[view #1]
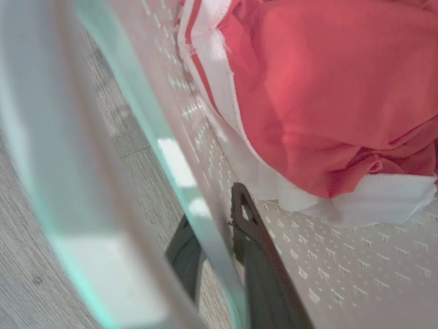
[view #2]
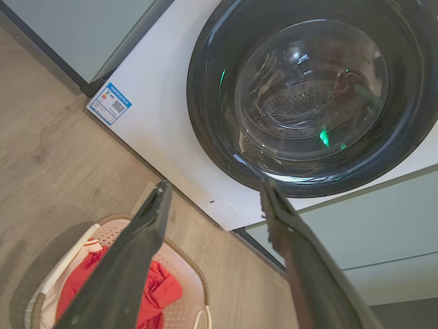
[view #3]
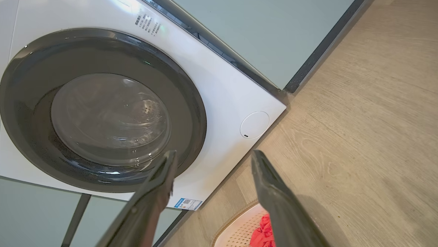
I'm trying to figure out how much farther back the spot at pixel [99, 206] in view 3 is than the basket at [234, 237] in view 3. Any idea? I'd say 11.5 cm.
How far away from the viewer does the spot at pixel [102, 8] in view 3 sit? Approximately 36.1 cm.
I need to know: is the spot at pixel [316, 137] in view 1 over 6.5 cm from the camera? Yes
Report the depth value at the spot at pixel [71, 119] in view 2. Approximately 56.5 cm.
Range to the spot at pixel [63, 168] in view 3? Its depth is about 49.8 cm.
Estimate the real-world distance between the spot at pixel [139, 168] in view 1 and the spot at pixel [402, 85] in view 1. I'd say 20.1 cm.
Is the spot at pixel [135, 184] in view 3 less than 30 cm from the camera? No
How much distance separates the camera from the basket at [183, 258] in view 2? Estimated at 48.2 cm.
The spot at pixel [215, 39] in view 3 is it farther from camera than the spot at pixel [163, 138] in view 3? No
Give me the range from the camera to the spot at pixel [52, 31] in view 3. Around 35.3 cm.
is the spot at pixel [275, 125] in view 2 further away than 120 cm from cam No
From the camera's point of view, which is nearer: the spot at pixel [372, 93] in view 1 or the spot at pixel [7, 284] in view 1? The spot at pixel [372, 93] in view 1 sits closer.
